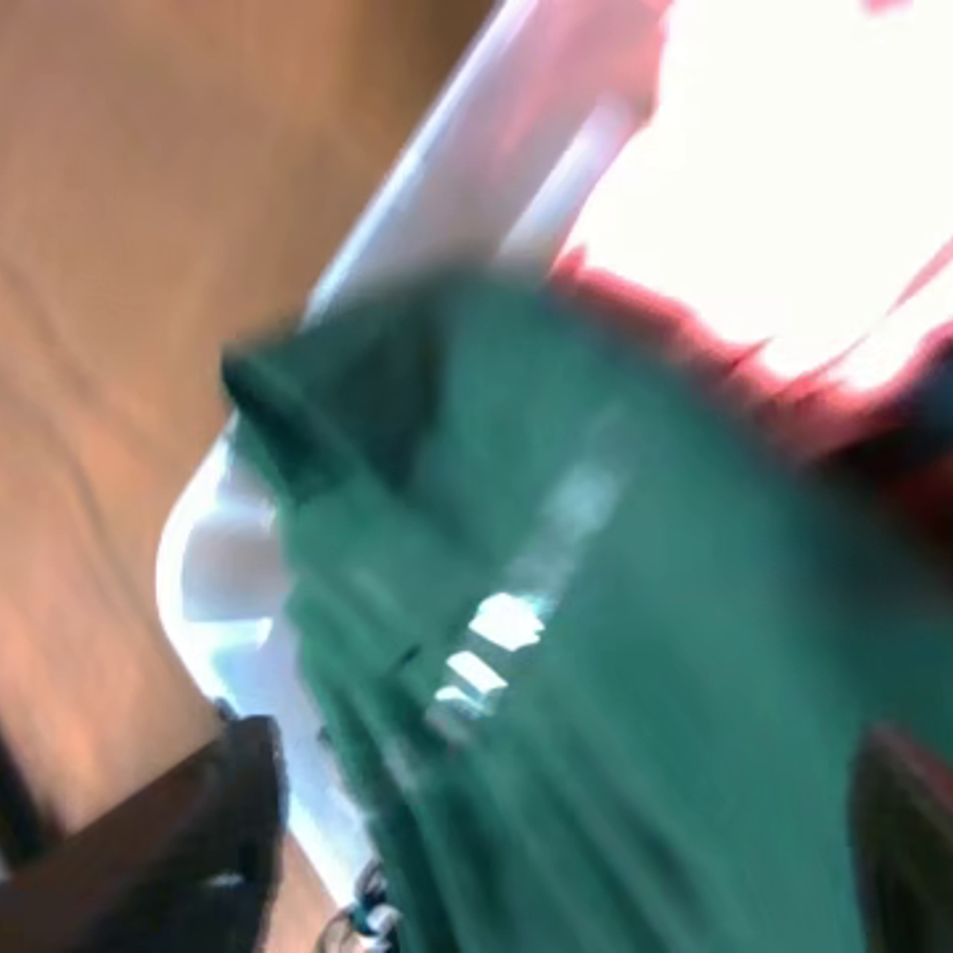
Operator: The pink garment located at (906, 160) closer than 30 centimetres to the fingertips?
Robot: Yes.
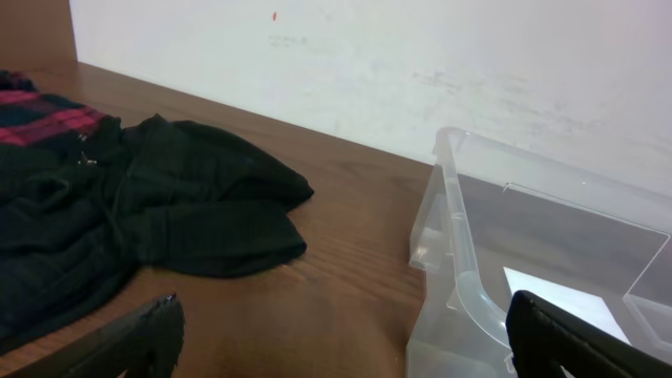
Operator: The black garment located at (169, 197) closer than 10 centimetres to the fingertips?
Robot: No.
